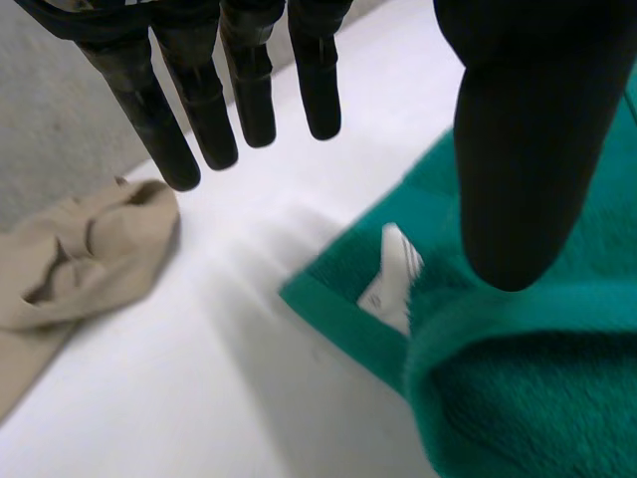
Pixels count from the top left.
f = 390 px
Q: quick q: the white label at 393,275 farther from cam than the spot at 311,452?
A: yes
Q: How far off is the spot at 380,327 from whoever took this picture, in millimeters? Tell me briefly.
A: From the lens, the spot at 380,327 is about 171 millimeters away.
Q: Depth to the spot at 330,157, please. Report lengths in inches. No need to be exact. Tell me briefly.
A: The range from the camera to the spot at 330,157 is 12 inches.
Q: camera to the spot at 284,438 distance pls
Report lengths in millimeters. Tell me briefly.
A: The range from the camera to the spot at 284,438 is 155 millimeters.
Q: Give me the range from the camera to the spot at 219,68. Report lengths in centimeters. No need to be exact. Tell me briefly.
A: Measured from the camera, the spot at 219,68 is 60 centimeters away.
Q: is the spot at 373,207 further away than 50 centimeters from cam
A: no
